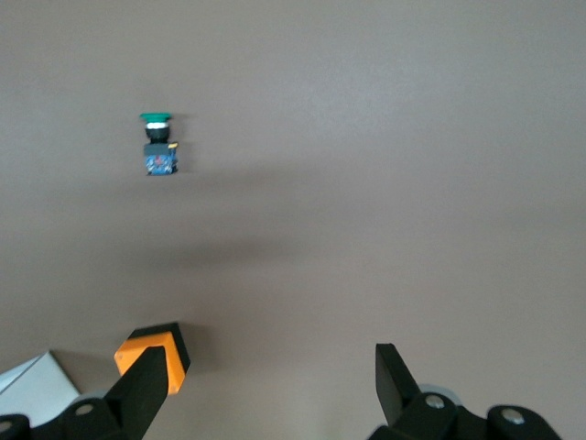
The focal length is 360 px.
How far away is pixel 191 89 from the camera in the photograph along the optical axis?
0.46 m

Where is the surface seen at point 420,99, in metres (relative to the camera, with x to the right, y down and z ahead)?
(0.164, -0.160, 0.461)

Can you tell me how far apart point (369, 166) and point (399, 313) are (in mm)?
229

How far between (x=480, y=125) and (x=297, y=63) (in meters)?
0.26

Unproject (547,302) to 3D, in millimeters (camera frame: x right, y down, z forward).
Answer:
(383, 122, 533)

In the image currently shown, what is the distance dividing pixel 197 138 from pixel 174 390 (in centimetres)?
35.5

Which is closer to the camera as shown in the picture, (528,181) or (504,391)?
(528,181)

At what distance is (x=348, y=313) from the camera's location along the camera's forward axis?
1.769 feet

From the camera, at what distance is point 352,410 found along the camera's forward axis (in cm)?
58.4

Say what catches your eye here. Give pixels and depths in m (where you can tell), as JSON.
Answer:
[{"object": "table", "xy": [272, 371], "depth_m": 0.565}, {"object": "cabinet", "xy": [173, 361]}]

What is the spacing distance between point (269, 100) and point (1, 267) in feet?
1.53

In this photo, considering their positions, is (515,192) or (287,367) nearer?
(515,192)

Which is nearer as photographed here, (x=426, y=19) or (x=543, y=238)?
(x=426, y=19)

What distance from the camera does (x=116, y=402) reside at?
0.370ft

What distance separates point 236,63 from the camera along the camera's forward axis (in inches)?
17.79

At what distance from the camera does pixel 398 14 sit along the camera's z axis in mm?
436

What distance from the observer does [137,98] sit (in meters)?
0.46

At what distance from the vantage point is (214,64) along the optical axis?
0.45 meters
